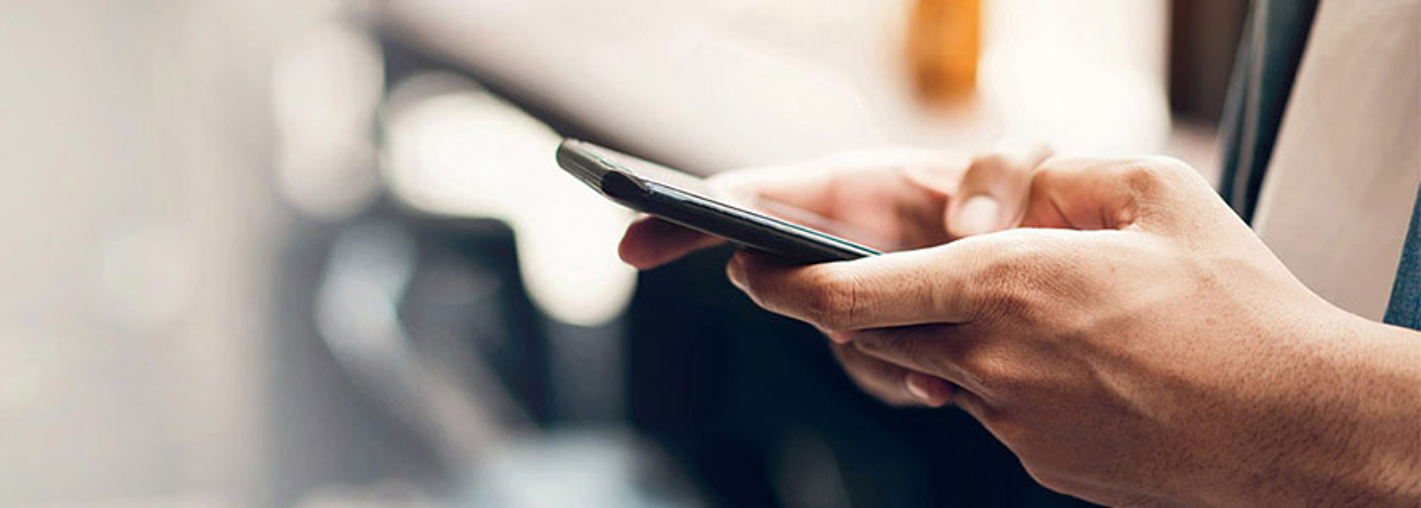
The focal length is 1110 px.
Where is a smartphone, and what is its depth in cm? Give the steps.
Position in the image: (702, 207)
Endpoints: (557, 156), (875, 254)
Apparent span = √((875 - 557)² + (254 - 156)²) = 333 px
True span ≈ 11.5 cm
Depth = focal length · true span / apparent span = 1110 · 11.5 / 333 = 38.3 cm
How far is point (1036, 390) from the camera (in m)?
0.388
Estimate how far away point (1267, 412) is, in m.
0.370
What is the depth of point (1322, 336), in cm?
37.3
